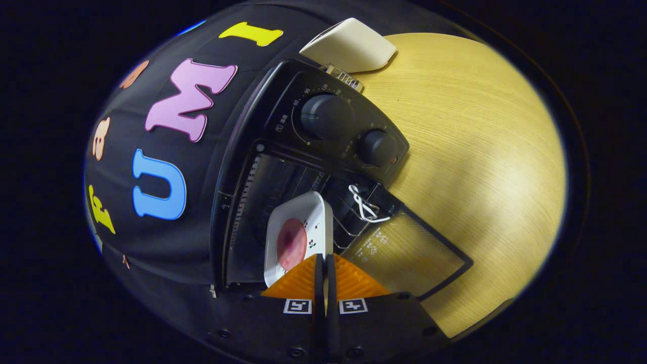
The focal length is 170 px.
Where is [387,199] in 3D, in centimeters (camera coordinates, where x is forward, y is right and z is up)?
(17.7, 6.7, -1.4)

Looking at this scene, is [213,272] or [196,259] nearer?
[213,272]

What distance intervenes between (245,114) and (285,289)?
0.424 ft

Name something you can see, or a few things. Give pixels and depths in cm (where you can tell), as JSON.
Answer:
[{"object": "small square black-and-white marker tag", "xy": [297, 305], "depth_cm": 6.1}, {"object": "pale wood-grain tabletop", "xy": [480, 152]}, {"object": "black toaster oven", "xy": [283, 152], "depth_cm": 11.2}]

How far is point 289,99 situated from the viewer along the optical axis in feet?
0.302

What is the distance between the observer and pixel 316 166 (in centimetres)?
13.2

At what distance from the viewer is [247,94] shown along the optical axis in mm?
463

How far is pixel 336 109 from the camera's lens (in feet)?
0.328

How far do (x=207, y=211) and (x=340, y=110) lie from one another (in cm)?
73.3

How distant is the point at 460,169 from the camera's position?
0.148 m

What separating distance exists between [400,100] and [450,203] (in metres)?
0.206

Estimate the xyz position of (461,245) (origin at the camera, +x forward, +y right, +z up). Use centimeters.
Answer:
(12.9, 15.1, -7.4)

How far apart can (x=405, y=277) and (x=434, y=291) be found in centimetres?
5.0

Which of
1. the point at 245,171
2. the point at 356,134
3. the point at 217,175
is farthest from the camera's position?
the point at 217,175

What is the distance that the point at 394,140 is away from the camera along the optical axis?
14.1 centimetres

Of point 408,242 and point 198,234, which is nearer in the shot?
point 408,242

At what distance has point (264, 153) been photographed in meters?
0.105

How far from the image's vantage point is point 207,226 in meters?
0.594
